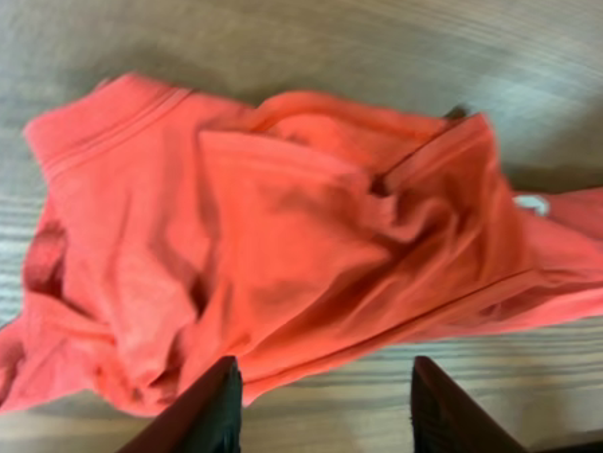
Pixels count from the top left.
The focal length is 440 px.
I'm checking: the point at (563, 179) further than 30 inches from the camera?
no
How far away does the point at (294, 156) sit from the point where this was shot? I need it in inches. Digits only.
8
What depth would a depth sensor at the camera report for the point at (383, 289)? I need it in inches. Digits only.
9
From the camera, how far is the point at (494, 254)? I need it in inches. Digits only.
9
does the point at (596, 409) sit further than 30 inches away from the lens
no
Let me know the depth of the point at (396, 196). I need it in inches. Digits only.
9
